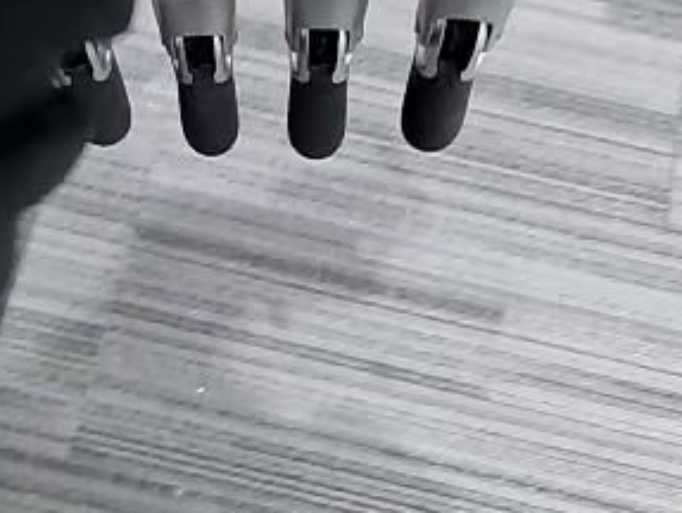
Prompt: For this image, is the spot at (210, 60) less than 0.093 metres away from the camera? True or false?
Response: False.

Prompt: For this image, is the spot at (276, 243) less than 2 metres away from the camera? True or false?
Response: True.

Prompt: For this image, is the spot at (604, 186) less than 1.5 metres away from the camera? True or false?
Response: True.

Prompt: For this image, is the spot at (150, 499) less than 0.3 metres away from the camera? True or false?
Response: False.

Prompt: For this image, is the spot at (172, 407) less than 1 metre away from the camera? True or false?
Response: True.

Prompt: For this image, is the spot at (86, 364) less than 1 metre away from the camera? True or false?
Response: True.

